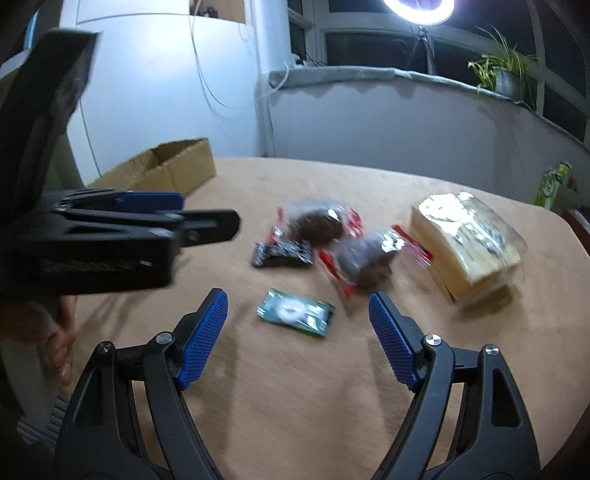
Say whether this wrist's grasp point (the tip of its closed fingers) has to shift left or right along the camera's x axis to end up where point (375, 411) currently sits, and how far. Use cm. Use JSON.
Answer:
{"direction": "right", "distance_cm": 4.1}

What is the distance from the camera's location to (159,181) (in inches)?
9.72

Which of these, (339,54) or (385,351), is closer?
(385,351)

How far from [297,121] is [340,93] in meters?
0.185

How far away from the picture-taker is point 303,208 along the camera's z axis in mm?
215

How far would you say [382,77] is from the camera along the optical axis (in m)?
0.536

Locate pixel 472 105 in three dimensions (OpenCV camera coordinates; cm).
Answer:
(55.1, -40.2, 46.4)

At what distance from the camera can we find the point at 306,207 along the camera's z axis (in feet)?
0.704

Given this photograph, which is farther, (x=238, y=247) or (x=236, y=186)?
(x=236, y=186)

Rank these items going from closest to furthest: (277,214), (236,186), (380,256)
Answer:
(380,256)
(277,214)
(236,186)

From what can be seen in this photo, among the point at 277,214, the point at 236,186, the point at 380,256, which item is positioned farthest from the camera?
the point at 236,186

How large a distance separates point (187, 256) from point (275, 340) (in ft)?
0.400

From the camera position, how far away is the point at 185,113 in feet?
1.463

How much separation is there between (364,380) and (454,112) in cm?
76.4

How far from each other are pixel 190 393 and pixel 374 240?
0.158 meters

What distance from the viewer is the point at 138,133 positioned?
344 millimetres

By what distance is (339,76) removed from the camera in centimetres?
58.8

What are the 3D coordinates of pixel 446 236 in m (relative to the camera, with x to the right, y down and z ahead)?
(0.121, 0.002, 0.155)

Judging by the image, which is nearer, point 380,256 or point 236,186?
point 380,256

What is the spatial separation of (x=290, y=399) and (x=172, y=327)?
3.81 inches

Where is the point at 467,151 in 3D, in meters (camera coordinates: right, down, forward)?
(0.561, -0.273, 0.555)

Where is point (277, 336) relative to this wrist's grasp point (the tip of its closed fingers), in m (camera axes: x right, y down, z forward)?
(-0.013, 0.028, 0.004)

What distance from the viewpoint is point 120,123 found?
11.60 inches

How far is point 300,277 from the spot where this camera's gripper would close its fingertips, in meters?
0.046

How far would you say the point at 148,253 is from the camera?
6.4cm

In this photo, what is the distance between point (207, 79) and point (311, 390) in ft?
2.180

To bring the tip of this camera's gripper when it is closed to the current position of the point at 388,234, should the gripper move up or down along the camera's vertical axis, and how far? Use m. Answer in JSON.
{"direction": "up", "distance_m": 0.036}
